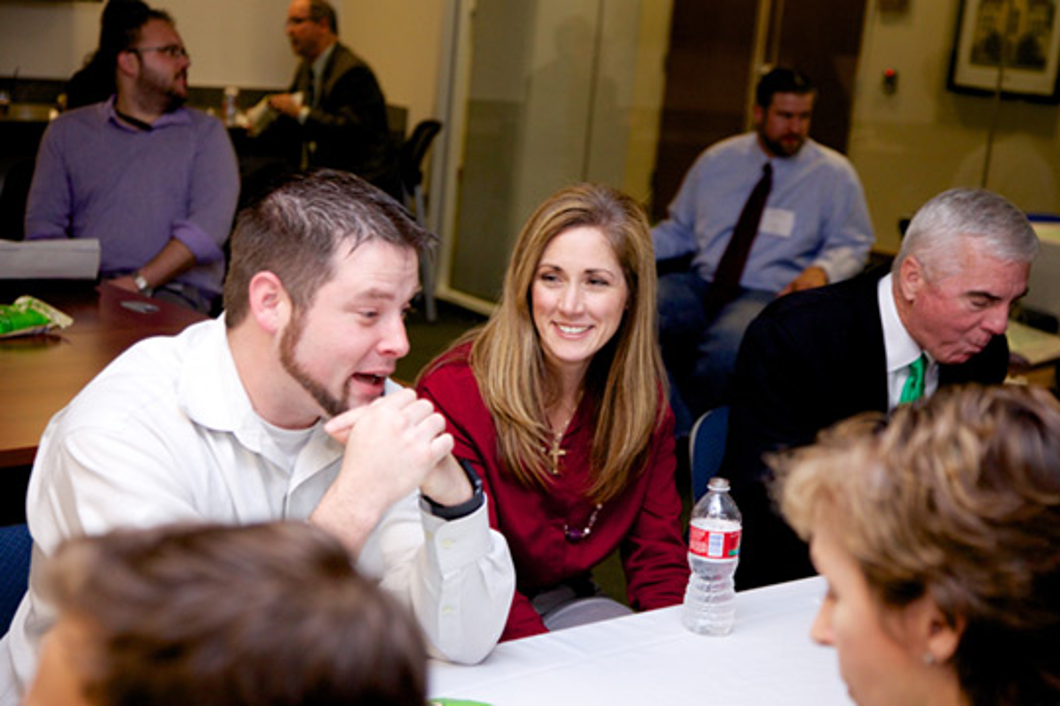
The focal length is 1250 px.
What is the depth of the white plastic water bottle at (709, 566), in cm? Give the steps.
Edges: (720, 477), (708, 636)
Real span ≈ 24.1 cm
Span in the image = √((720 - 708)² + (636 - 477)²) = 159 px
Depth = focal length × real span / span in the image = 1250 × 24.1 / 159 = 189.5 cm
